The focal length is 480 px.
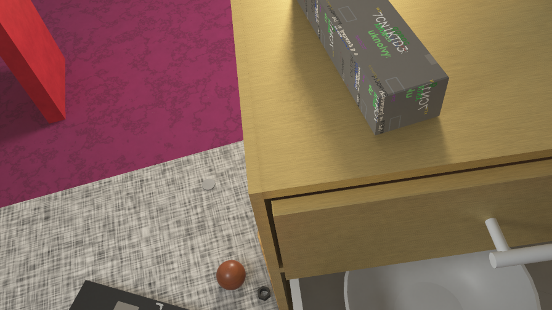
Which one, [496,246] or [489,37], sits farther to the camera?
[489,37]

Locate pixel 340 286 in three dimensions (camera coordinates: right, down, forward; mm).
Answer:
(69, 139, 507)

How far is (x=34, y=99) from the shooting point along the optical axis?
1940 mm

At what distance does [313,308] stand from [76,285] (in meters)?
0.372

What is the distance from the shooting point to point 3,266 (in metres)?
0.711

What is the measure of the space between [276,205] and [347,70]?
0.110m

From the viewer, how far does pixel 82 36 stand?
7.907ft

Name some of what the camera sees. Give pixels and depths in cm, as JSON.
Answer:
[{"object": "nut", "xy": [266, 296], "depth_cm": 63.6}, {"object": "coin", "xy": [208, 184], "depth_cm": 76.1}, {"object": "ball", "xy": [231, 275], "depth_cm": 62.7}]

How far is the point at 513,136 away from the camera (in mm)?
315

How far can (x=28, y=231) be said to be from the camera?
29.29 inches

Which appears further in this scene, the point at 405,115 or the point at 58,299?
the point at 58,299

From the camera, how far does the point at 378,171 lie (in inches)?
12.17

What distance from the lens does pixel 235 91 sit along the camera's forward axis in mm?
2069

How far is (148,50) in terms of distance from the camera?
90.25 inches

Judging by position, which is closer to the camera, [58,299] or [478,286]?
[478,286]

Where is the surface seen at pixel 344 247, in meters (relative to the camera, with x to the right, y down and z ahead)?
(0.051, 0.069, 0.358)

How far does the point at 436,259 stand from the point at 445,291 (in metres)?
0.032

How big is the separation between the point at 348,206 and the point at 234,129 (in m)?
1.647
